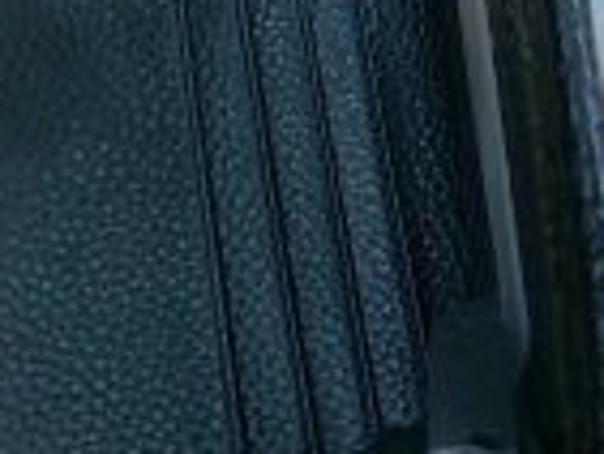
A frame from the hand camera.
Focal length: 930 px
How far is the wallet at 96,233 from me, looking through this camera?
Roughly 15.1 centimeters
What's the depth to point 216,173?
Roughly 15.3 centimeters
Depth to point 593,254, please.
Roughly 7.3 centimeters
